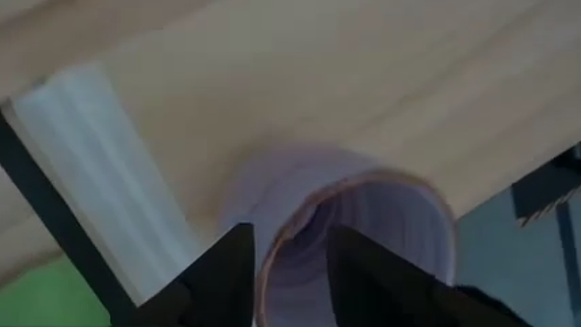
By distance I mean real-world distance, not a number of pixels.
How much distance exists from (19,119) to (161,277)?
0.115 meters

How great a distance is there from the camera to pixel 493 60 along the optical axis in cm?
31.5

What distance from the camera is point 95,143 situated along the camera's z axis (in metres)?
0.219

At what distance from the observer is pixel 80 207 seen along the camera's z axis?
0.223 metres

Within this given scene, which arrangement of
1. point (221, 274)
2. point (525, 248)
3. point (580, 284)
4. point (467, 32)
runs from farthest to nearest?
point (580, 284) > point (525, 248) > point (467, 32) > point (221, 274)

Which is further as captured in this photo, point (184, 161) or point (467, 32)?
point (467, 32)

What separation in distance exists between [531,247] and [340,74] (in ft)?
7.152

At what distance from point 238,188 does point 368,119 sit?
9.5 cm

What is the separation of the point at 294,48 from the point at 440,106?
0.378 feet

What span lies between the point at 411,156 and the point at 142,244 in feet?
0.606

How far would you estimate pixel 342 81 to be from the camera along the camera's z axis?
0.271 m

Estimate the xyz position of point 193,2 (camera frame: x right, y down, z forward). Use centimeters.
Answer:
(-8.0, -13.3, 36.0)

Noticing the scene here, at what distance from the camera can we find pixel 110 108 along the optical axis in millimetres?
218

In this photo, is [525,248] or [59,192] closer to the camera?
[59,192]

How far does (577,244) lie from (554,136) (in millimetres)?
2269

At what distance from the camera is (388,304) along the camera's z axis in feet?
0.231

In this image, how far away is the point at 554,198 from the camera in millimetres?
2086

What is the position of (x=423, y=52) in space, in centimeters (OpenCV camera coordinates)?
(8.4, -7.1, 29.0)

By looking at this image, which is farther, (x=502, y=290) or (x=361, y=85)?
(x=502, y=290)

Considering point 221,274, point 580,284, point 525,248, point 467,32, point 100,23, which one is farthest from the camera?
point 580,284

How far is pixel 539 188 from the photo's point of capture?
2028 millimetres

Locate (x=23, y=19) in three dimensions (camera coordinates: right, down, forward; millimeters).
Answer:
(-199, -107, 313)

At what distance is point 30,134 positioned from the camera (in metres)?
0.205
